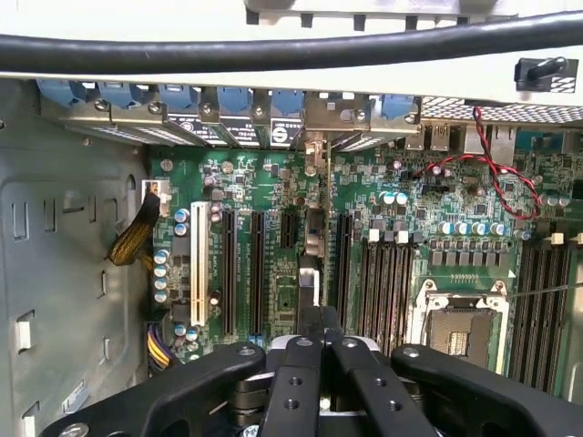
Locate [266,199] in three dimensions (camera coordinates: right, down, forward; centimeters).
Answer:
(-1.7, -1.6, 25.5)

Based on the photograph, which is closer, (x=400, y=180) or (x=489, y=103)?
(x=489, y=103)

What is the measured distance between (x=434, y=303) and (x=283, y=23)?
236 millimetres

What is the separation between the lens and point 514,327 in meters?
0.277

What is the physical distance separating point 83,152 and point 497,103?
6.88 inches

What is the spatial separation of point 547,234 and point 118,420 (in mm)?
301

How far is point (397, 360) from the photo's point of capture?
104mm

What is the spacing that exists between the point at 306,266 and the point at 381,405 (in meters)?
0.122

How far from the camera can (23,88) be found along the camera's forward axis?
0.413 feet

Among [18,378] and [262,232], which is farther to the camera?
[262,232]

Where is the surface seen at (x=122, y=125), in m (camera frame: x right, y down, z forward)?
(-0.067, -0.039, 0.142)

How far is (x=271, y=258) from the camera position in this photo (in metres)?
0.260

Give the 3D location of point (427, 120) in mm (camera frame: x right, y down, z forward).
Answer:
(87, -65, 227)

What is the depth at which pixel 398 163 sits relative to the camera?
0.246 m

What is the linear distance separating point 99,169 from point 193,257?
8.2cm

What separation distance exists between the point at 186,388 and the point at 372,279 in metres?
0.195

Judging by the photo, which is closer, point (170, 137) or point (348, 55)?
point (348, 55)

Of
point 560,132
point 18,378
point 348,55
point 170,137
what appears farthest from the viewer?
point 560,132

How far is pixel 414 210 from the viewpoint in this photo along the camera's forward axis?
0.261 metres

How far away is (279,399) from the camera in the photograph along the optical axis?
3.13 inches

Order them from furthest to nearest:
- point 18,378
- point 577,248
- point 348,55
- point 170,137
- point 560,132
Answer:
1. point 577,248
2. point 560,132
3. point 170,137
4. point 18,378
5. point 348,55

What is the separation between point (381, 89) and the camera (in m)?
0.101

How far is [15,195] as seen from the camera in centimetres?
12.6
